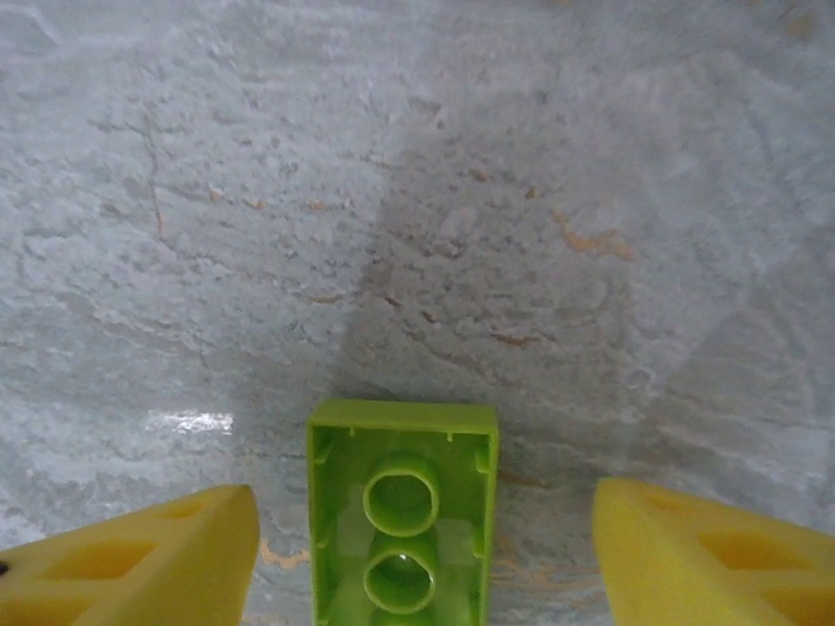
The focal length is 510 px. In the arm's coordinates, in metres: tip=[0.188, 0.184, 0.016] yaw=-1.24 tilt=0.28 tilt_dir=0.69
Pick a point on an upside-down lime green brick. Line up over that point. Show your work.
Upside-down lime green brick: pixel (403, 514)
Where the gripper would land: (425, 506)
Offset right in the picture ≈ -0.003 m
Offset up in the picture ≈ 0.000 m
Picture right, in the arm's axes = (cos(yaw), sin(yaw)) = (cos(-1.24), sin(-1.24)) = (0.325, -0.946)
Picture up, in the arm's axes = (-sin(yaw), cos(yaw)) = (0.946, 0.325)
Move = offset right × picture right + offset up × picture up = -0.003 × (0.325, -0.946) + 0.000 × (0.946, 0.325) = (-0.001, 0.003) m
Goal = tip + move = (0.188, 0.184) + (-0.001, 0.003) = (0.187, 0.187) m
Length of the move = √((-0.001)² + 0.003²) = 0.003 m
Lined up already (within 0.02 m)? 0.003 < 0.02, so yes
